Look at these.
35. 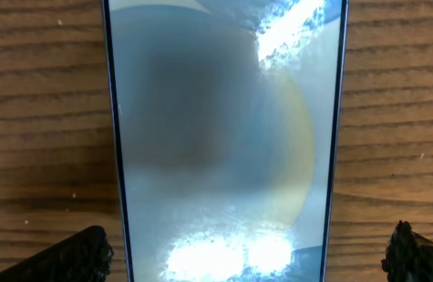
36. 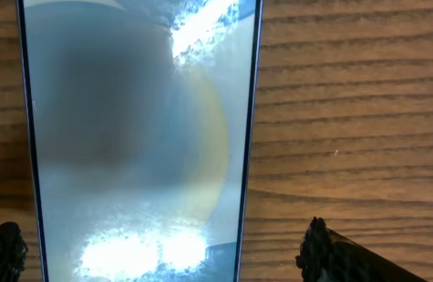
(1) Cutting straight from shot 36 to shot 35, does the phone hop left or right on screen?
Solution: Right
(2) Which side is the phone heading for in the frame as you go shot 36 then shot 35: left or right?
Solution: Right
